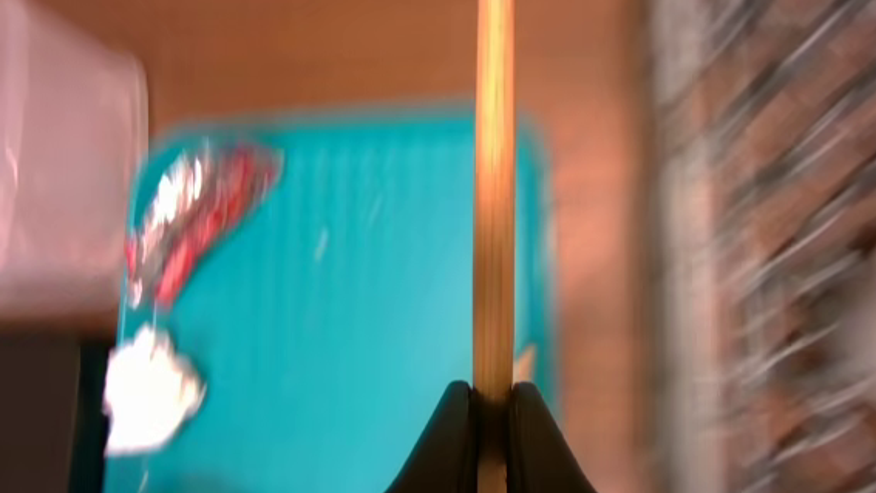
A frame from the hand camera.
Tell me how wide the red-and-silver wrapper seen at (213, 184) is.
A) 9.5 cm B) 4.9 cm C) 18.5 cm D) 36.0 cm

B

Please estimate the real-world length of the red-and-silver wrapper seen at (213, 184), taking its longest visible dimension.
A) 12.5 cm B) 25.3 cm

A

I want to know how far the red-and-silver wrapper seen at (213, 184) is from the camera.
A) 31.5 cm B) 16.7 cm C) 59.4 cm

A

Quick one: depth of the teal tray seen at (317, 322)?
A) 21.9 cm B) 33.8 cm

B

